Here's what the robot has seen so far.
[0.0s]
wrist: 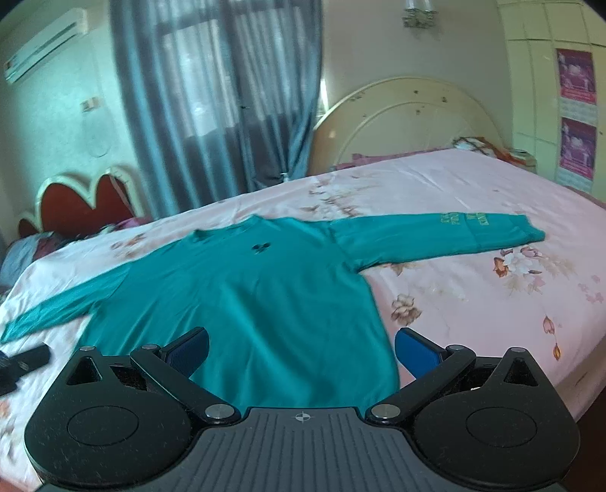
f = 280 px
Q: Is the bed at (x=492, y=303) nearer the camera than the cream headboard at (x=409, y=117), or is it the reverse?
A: bed
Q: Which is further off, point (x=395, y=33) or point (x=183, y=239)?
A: point (x=395, y=33)
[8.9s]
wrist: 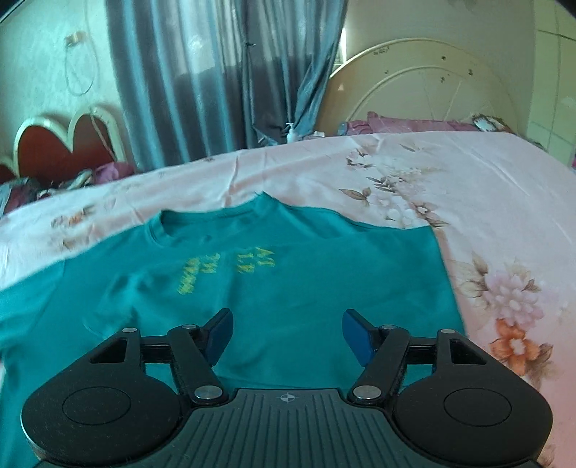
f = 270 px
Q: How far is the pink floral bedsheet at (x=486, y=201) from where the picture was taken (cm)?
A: 35.2
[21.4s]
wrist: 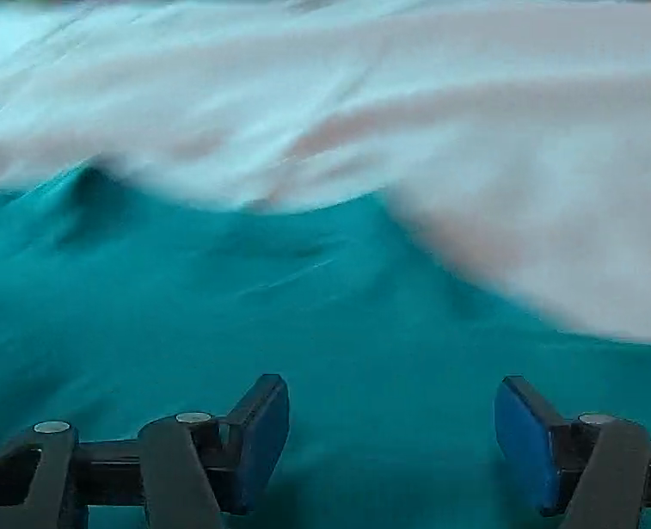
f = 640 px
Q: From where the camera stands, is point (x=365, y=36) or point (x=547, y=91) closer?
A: point (x=547, y=91)
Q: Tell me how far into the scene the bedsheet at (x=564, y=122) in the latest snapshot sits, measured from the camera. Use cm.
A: 28.6
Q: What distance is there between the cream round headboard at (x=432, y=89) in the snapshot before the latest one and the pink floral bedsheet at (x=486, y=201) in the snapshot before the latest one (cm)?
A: 159.2
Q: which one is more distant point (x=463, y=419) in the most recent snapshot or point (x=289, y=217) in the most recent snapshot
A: point (x=289, y=217) in the most recent snapshot
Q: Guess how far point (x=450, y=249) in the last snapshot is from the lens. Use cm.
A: 24.5
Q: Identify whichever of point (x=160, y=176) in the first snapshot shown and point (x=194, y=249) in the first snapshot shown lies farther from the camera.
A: point (x=160, y=176) in the first snapshot shown
